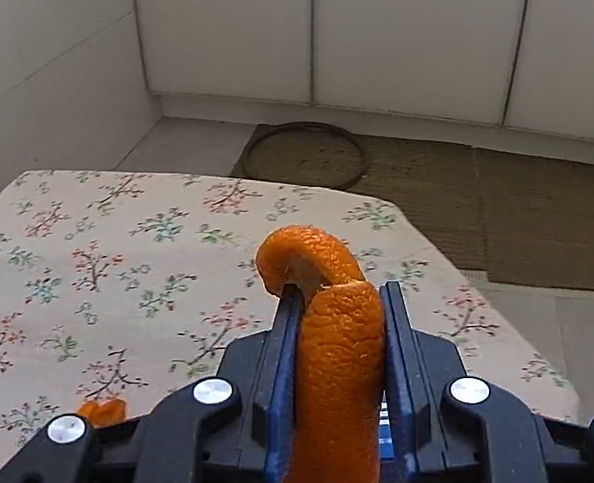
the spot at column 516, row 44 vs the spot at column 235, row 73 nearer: the spot at column 516, row 44
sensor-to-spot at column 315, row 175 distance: 942 millimetres
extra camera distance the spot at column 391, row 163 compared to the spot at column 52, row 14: 283 millimetres
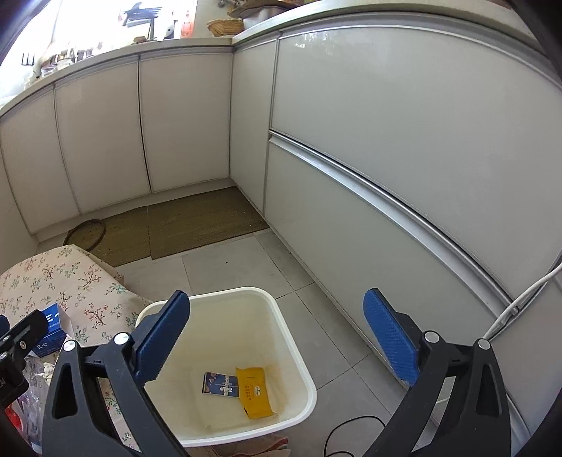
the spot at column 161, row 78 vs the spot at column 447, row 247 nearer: the spot at column 447, row 247
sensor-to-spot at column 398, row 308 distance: 343 millimetres
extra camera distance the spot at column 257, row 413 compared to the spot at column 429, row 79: 161 millimetres
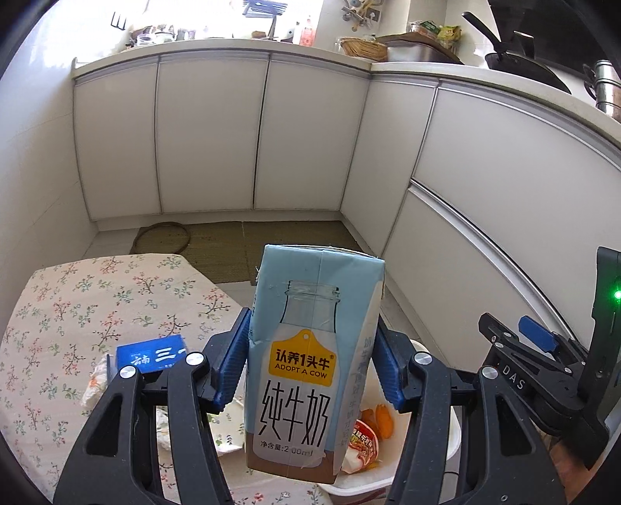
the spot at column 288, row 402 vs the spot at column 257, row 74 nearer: the spot at column 288, row 402
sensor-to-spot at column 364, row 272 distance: 89 millimetres
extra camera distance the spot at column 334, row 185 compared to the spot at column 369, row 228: 135 millimetres
